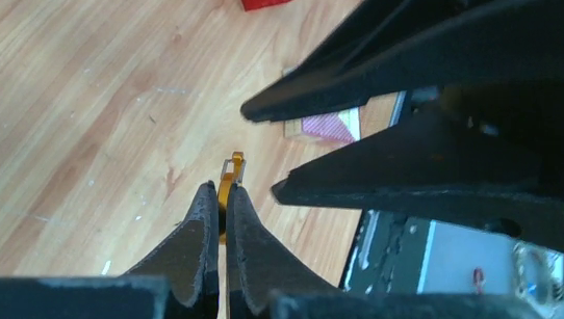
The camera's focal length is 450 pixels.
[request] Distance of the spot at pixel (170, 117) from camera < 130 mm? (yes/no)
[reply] no
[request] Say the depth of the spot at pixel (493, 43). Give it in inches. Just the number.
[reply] 4.5
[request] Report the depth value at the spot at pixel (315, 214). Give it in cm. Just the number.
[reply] 42.9
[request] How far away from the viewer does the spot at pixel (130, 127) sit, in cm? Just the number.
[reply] 30.0
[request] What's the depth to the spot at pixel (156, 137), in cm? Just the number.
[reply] 31.4
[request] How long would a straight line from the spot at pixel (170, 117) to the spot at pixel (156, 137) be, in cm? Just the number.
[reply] 2.0
